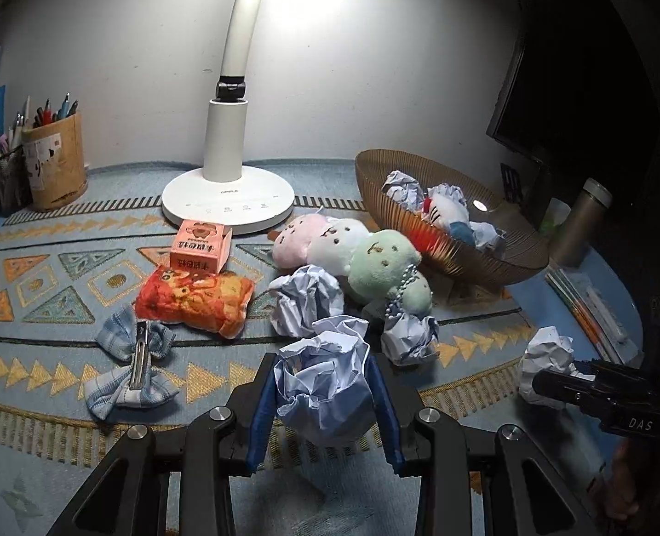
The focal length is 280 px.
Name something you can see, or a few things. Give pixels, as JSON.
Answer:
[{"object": "rug", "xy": [50, 312]}]

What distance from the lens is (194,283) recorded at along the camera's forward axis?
0.601 feet

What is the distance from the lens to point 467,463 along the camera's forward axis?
52 mm

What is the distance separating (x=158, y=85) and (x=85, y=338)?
0.333 meters

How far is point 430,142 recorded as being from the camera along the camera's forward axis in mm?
446

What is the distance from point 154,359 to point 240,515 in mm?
113

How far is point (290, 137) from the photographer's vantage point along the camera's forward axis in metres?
0.389

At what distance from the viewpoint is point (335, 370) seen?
109 mm

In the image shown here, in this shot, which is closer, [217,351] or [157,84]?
[217,351]

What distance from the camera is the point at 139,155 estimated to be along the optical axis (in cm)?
32.8

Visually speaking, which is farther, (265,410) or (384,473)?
(384,473)

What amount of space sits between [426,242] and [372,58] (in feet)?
0.991

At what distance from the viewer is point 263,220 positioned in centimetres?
27.6

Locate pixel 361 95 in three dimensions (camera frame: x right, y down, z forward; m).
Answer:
(0.048, -0.261, 0.369)

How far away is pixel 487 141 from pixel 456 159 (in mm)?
86

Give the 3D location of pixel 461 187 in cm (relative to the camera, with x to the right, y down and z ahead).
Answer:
(21.7, -13.6, 42.1)

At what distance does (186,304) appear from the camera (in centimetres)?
17.4

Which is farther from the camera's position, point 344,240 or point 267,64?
point 267,64
